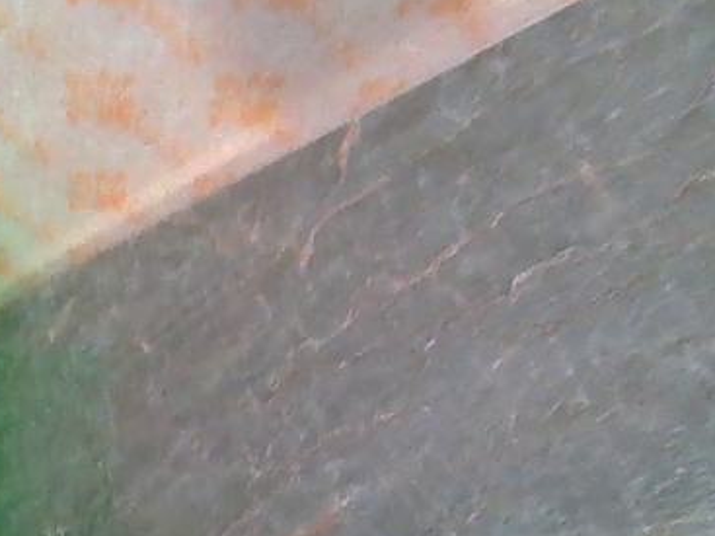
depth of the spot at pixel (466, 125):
44 cm.
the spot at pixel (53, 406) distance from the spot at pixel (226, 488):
19 cm.
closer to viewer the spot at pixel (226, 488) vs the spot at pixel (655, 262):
The spot at pixel (655, 262).
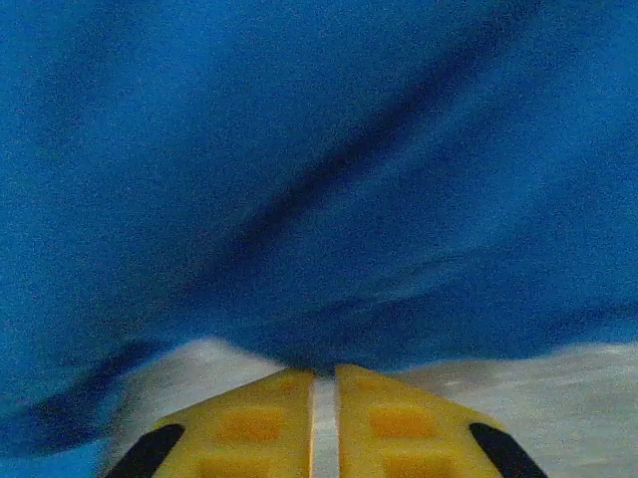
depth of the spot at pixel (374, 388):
8 cm.
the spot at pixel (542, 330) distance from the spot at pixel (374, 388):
4 cm.
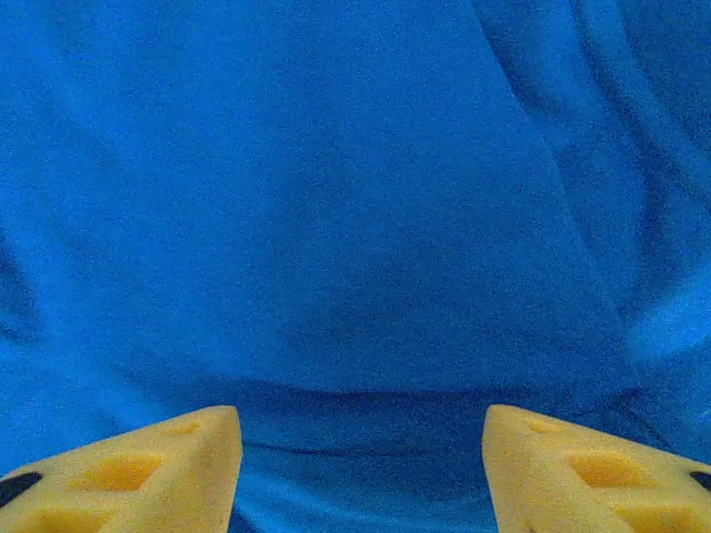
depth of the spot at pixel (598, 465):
7 cm.
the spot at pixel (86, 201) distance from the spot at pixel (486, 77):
11 cm.
